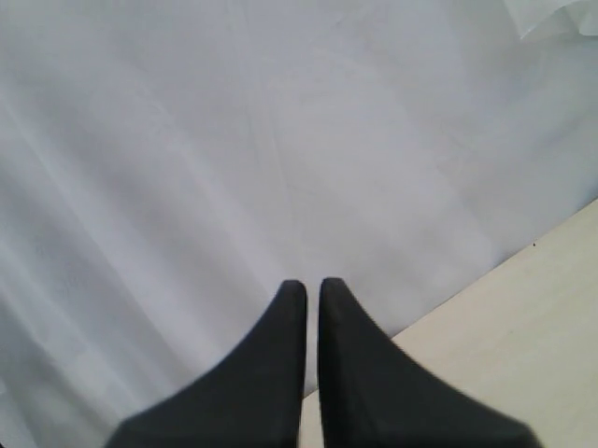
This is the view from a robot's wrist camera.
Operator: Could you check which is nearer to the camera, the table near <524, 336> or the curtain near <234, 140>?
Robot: table
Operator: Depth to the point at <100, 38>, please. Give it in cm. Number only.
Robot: 49
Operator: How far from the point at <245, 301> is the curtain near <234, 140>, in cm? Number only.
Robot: 20
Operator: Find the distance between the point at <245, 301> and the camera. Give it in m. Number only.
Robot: 0.57
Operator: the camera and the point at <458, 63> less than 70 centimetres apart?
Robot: yes
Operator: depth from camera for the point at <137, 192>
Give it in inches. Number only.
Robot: 21
